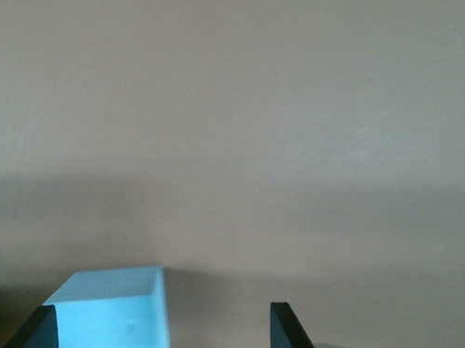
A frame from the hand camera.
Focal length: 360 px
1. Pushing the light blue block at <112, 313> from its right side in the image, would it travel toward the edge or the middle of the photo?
the edge
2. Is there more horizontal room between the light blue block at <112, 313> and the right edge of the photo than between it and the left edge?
yes
